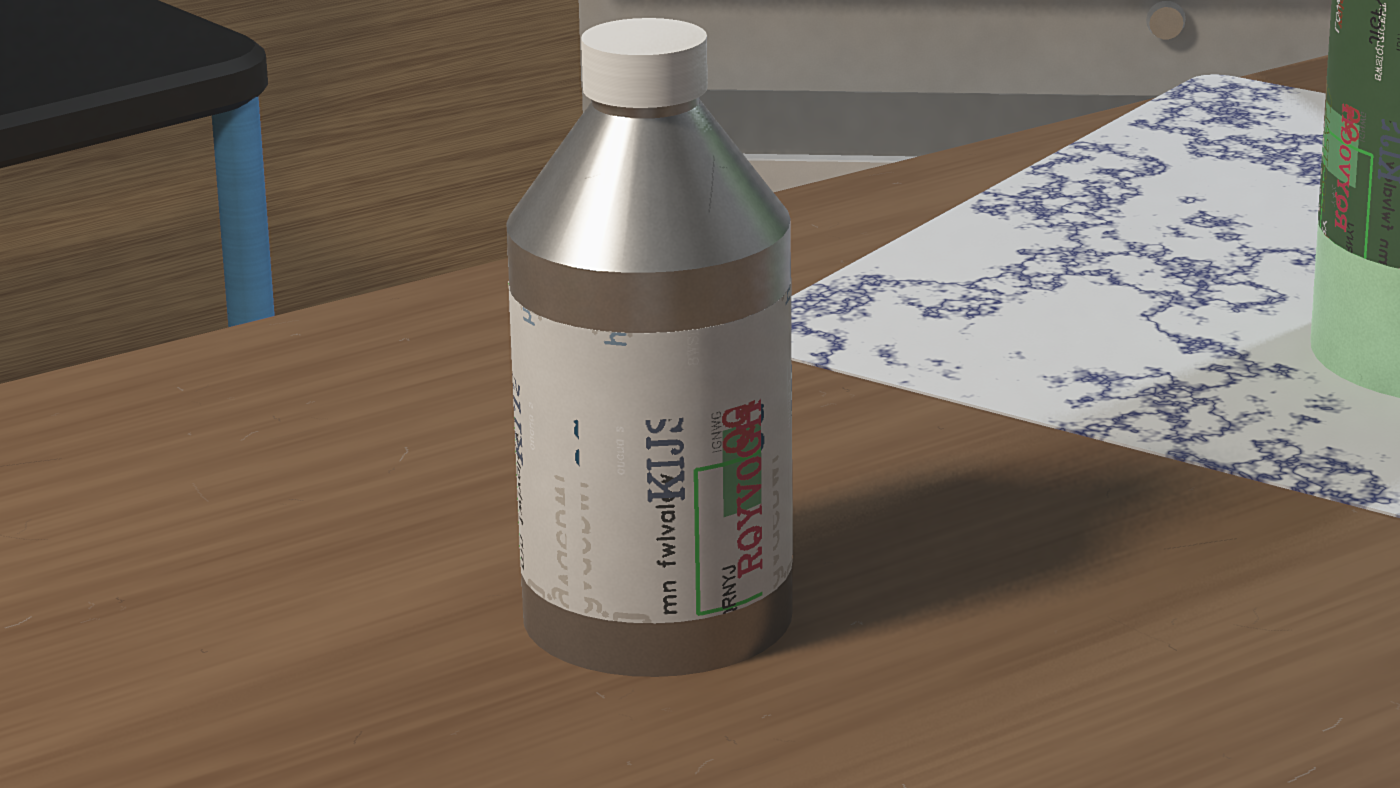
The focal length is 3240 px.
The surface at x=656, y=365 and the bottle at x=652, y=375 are 0.1 in apart.
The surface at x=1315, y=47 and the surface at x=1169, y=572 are 60.5 in apart.
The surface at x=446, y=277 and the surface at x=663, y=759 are 12.8 in apart.
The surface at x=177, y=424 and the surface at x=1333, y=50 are 14.0 in apart.
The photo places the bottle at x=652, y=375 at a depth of 30.4 in.
